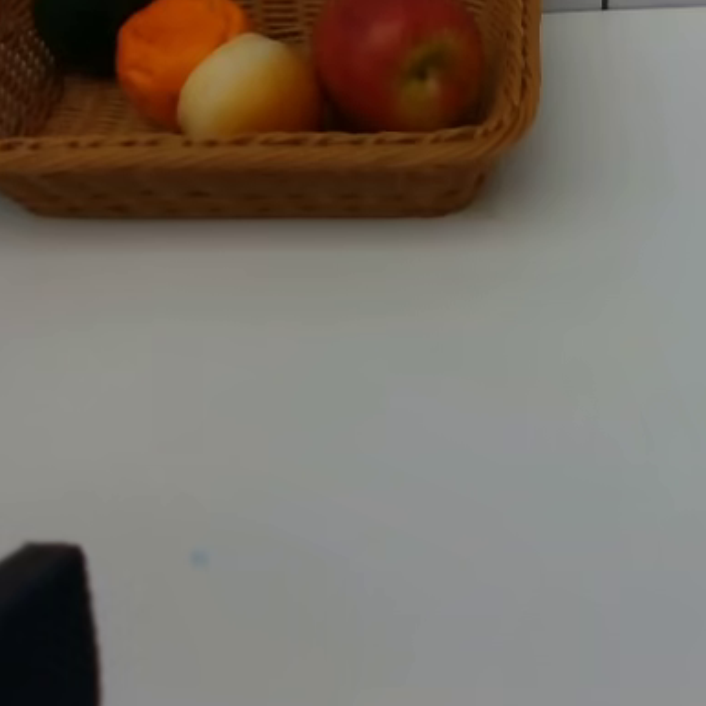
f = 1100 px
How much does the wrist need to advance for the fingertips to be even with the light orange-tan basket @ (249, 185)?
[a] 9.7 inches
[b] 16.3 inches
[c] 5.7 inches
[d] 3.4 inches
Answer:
[b] 16.3 inches
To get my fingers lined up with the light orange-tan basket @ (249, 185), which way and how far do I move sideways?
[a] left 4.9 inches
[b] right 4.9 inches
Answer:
[a] left 4.9 inches
